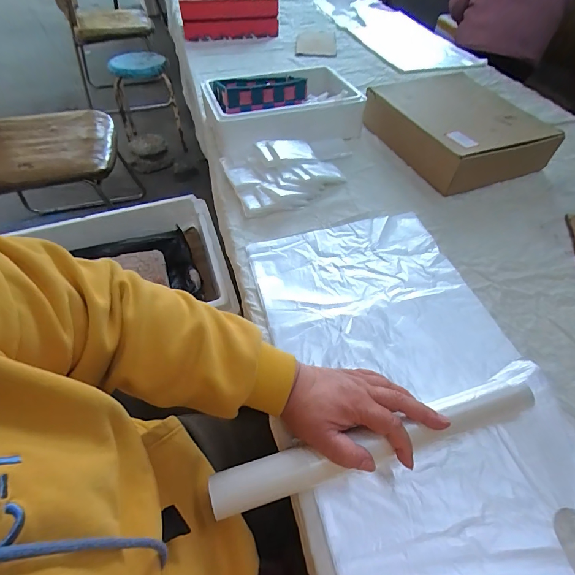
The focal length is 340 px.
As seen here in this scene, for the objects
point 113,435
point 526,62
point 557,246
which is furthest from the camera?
point 526,62

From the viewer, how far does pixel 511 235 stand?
57.9cm

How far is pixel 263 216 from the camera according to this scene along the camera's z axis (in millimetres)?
602

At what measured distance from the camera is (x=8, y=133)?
1059 mm

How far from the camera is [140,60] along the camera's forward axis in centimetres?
140.6

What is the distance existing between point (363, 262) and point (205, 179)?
114.1 centimetres

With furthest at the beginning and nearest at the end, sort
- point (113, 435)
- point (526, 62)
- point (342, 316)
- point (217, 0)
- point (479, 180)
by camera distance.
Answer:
point (526, 62)
point (217, 0)
point (479, 180)
point (342, 316)
point (113, 435)

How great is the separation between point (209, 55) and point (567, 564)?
1367mm

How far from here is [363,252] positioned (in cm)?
55.0

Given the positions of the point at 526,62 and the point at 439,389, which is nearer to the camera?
the point at 439,389

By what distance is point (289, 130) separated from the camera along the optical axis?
715mm

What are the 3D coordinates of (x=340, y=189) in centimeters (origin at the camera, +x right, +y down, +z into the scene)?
(10.0, -18.4, 64.4)

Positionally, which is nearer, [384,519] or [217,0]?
[384,519]

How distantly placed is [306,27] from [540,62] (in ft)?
2.949

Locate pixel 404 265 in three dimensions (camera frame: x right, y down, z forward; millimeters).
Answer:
(182, -34, 533)

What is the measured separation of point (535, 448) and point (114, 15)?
242.1 cm

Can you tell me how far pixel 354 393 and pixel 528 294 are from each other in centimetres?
33.7

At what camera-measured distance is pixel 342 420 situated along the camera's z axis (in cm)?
33.6

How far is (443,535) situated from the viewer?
32.4 cm

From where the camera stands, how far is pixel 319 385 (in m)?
0.357

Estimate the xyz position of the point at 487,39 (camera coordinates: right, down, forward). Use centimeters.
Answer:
(74.8, -92.7, 127.8)

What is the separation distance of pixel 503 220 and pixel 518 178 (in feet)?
0.455

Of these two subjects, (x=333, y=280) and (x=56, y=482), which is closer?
(x=56, y=482)
